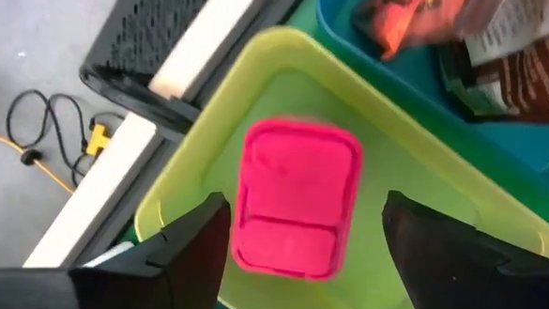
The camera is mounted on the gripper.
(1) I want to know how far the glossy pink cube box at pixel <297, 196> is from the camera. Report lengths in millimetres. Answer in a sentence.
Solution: The glossy pink cube box at pixel <297, 196> lies at roughly 118 millimetres from the camera.
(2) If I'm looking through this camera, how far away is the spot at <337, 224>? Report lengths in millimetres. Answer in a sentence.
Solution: The spot at <337, 224> appears at a camera distance of 118 millimetres.
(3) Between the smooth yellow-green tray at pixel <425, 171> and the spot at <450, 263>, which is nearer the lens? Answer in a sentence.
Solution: Between the spot at <450, 263> and the smooth yellow-green tray at pixel <425, 171>, the one closer to the camera is the spot at <450, 263>.
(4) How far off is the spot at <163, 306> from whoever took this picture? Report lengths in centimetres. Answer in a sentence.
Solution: From where the picture was taken, the spot at <163, 306> is about 5.8 centimetres away.
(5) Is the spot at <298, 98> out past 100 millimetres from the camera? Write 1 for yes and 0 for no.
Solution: 1
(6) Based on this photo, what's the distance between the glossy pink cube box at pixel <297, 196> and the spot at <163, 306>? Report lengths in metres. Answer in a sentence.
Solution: The 3D distance between the glossy pink cube box at pixel <297, 196> and the spot at <163, 306> comes to 0.069 metres.
